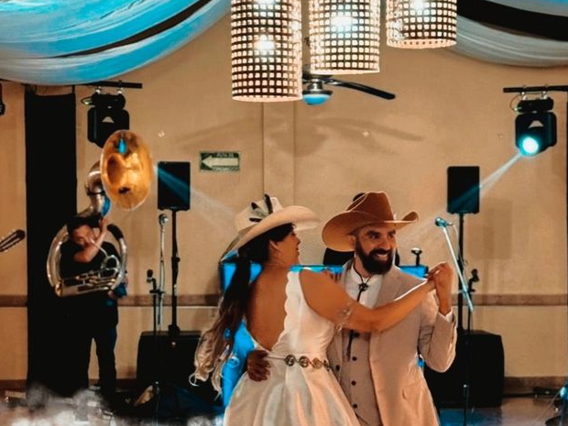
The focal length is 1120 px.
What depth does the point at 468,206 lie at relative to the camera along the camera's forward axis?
8.97m

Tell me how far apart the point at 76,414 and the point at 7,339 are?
5.65 feet

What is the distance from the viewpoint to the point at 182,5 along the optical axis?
758 cm

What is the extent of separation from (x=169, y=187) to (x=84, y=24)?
2147mm

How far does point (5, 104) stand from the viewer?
9591mm

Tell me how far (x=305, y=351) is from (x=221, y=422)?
13.4ft

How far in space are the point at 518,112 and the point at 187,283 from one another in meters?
3.21

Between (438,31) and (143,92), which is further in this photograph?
(143,92)

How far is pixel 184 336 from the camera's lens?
8.81 m

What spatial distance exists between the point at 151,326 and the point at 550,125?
3.79 meters

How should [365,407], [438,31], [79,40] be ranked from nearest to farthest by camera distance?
[438,31] → [365,407] → [79,40]

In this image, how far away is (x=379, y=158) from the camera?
988 cm

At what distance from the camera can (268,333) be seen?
3.92m

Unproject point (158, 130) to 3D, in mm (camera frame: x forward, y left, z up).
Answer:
(9787, 1104, 723)

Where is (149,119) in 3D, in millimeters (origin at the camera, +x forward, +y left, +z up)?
(9779, 1176, 819)

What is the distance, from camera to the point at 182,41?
8740 millimetres

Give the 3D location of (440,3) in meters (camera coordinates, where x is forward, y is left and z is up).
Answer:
(3.37, -0.47, 0.63)

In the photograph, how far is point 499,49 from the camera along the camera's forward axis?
8.96 m

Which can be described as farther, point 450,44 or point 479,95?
point 479,95

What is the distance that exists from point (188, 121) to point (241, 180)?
2.30 ft

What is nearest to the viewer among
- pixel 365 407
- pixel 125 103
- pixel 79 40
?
pixel 365 407

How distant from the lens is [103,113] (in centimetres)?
865

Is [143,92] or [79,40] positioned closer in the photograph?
[79,40]
